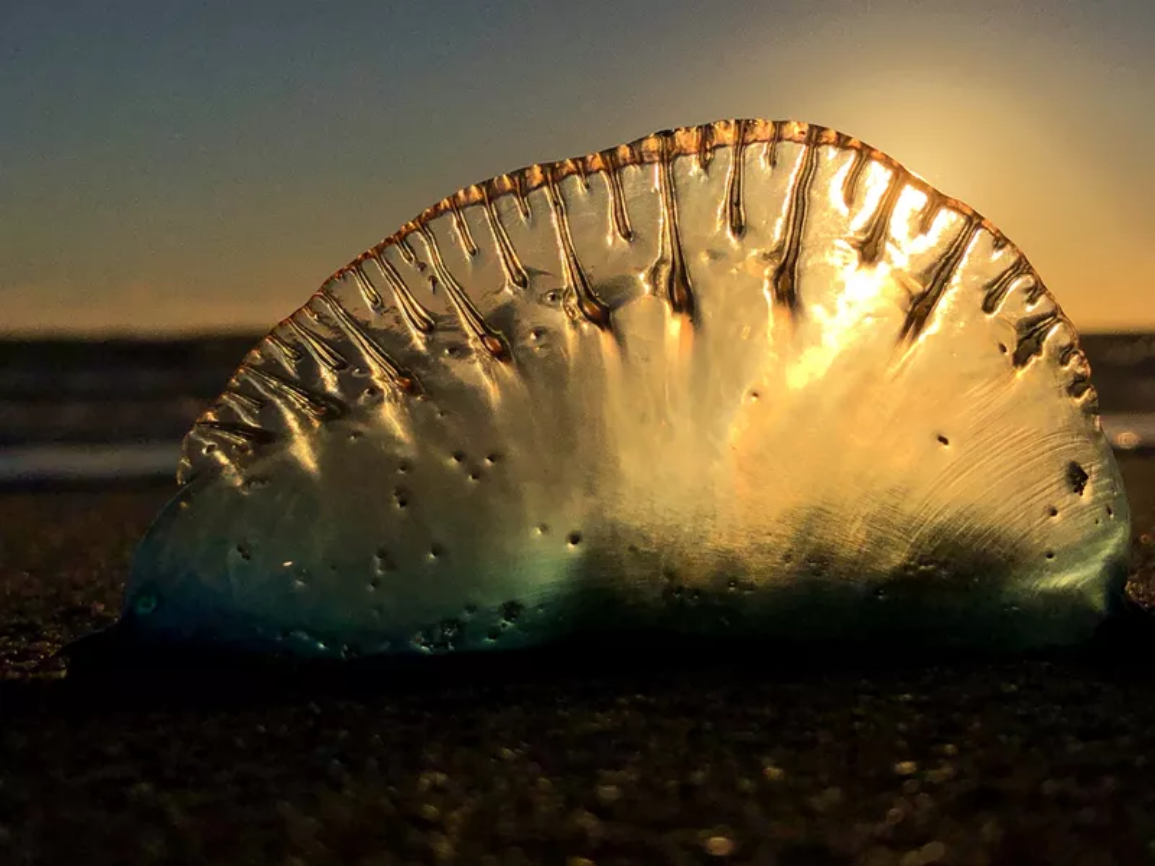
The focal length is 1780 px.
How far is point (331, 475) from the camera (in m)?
0.260
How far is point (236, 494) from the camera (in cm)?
26.2
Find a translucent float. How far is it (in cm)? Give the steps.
Pixel: (657, 423)
Edges: (181, 466), (1090, 387)
Apparent size = √((1090 − 181)² + (466 − 387)²) = 912 px
True size ≈ 13.3 cm
Depth = focal length × true size ÷ apparent size = 1780 × 13.3 ÷ 912 = 26.0 cm
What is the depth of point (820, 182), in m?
0.260
